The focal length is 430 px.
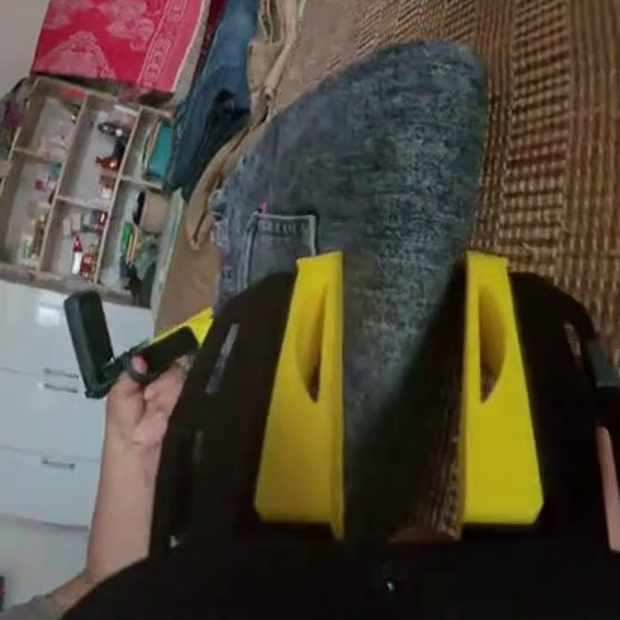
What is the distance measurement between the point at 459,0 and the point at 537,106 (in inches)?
5.36

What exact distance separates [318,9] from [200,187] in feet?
1.230

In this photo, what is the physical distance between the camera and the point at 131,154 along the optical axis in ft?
9.782

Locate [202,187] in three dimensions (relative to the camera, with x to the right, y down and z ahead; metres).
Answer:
(-0.202, -0.216, 0.759)

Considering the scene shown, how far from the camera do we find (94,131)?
2902 mm

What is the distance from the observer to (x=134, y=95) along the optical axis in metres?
2.661

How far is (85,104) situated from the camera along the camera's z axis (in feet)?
9.019

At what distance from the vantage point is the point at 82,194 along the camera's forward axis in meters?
3.009

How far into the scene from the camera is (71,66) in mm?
2424

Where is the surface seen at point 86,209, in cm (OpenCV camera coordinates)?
(-172.4, -69.9, 303.6)

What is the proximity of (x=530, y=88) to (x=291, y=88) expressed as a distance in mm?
430

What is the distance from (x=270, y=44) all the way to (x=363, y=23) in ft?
0.882

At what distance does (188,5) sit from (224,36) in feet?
8.055

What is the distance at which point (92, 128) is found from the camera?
2896 mm

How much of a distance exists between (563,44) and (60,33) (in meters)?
3.362

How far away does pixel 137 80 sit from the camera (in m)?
2.502

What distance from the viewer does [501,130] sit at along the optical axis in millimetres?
178

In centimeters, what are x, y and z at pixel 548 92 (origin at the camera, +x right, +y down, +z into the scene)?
(10.3, -9.7, 15.3)
